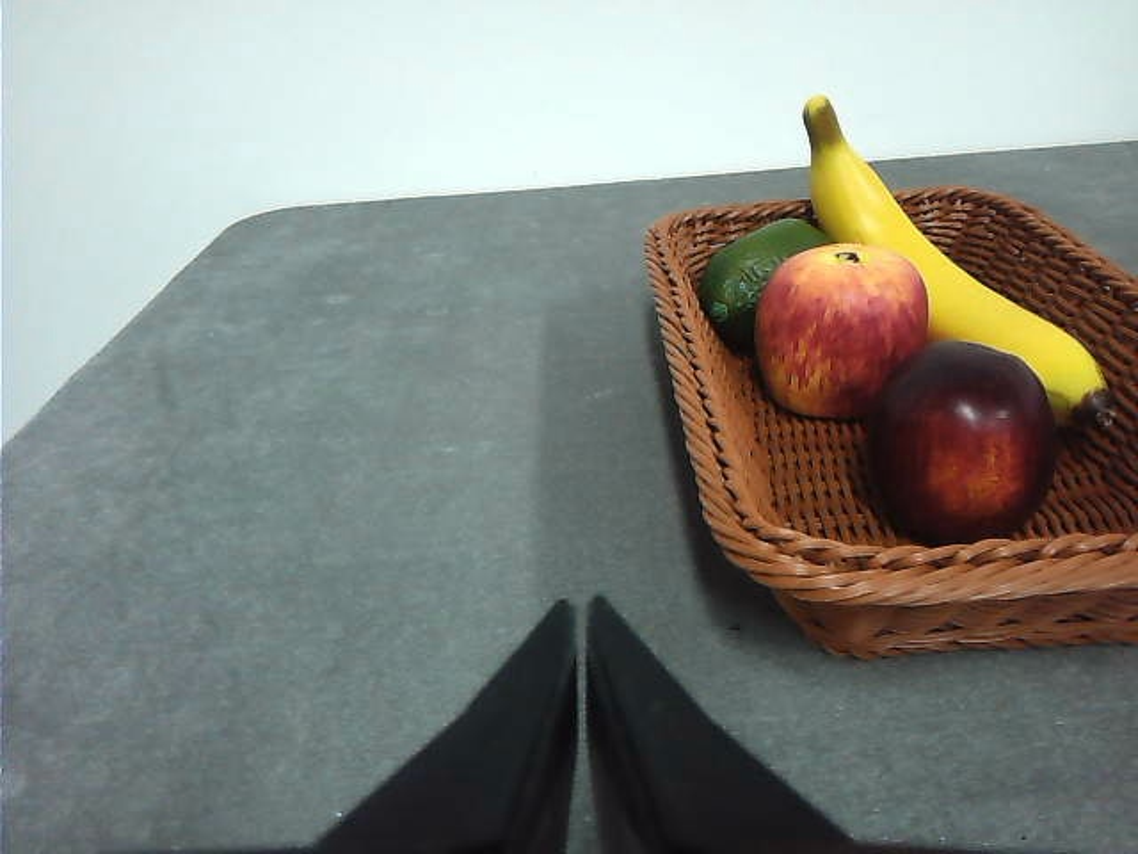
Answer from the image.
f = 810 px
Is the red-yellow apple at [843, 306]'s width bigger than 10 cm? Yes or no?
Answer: no
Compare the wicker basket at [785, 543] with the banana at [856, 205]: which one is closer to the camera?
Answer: the wicker basket
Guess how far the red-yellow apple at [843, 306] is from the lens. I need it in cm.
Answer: 31.6 cm
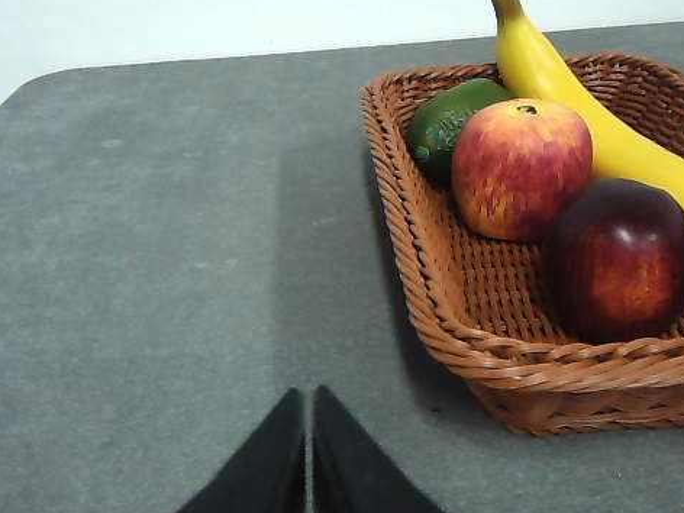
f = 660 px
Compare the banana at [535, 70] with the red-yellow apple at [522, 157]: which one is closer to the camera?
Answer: the red-yellow apple
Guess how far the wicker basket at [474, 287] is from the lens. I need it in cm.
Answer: 32.1 cm
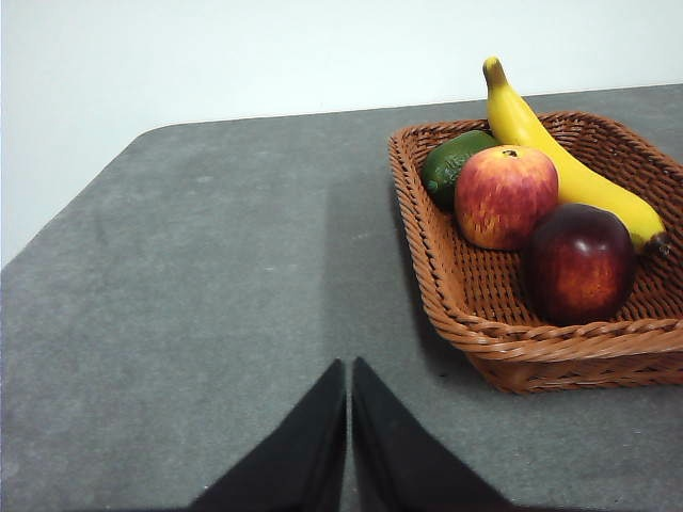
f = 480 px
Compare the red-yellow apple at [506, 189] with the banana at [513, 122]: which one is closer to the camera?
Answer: the red-yellow apple
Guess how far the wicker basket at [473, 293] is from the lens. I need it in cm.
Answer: 31.4 cm
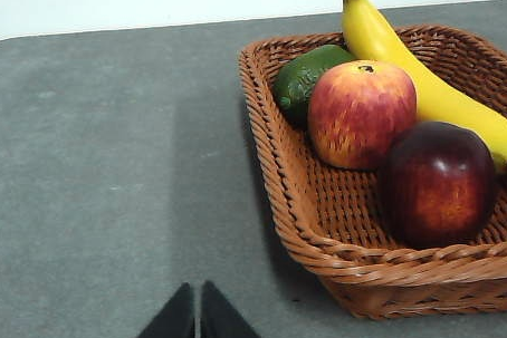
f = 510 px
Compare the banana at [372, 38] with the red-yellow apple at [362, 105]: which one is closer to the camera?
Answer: the red-yellow apple
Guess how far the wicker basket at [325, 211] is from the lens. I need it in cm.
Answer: 31.7 cm
